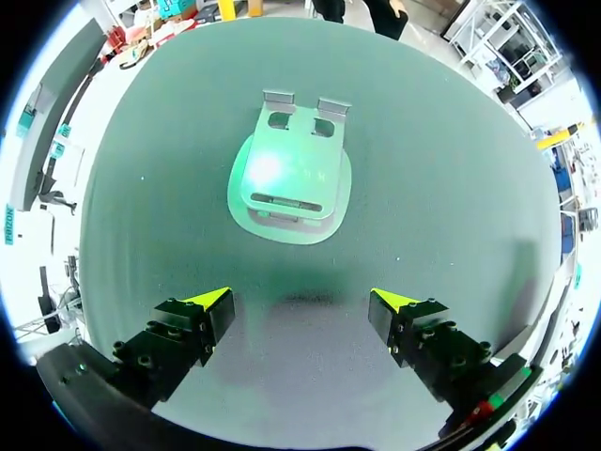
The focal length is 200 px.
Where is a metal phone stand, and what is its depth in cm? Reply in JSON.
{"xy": [292, 173], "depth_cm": 11.4}
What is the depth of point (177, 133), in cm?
13.0
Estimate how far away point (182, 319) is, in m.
0.063
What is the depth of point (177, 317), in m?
0.063
